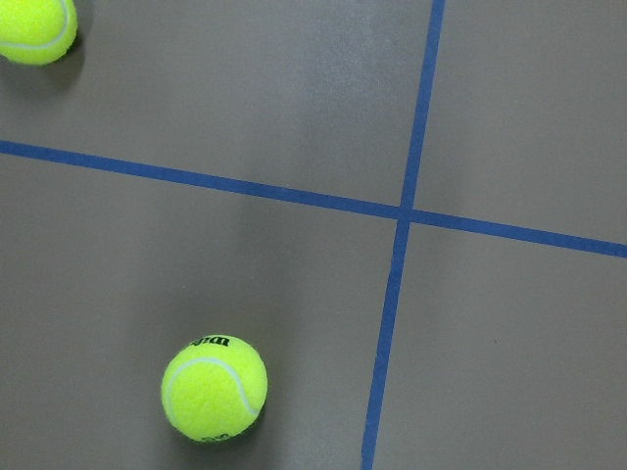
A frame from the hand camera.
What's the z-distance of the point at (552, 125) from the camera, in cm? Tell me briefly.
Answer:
Looking through the camera, the point at (552, 125) is about 35.7 centimetres away.
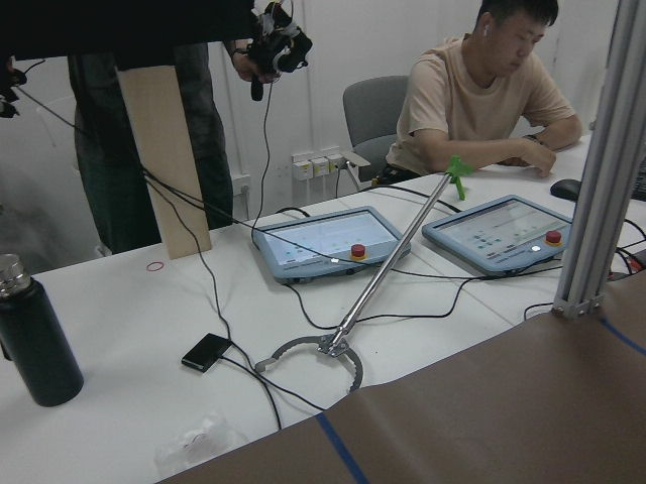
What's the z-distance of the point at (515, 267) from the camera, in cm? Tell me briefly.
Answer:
Looking through the camera, the point at (515, 267) is about 82.8 centimetres away.
